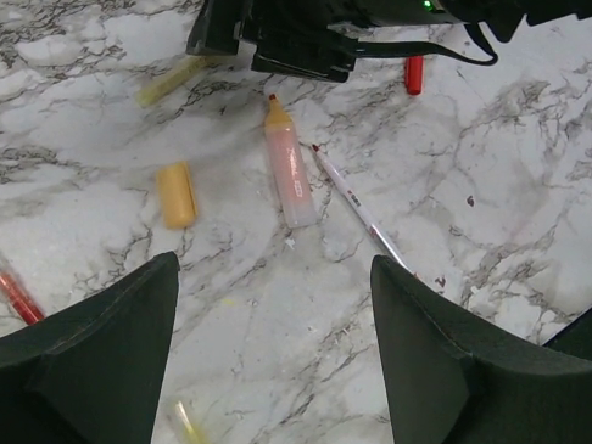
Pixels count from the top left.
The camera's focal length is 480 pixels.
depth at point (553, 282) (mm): 433
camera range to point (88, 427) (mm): 86
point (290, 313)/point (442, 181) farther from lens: point (442, 181)
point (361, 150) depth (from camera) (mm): 390
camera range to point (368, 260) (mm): 375
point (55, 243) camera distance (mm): 303
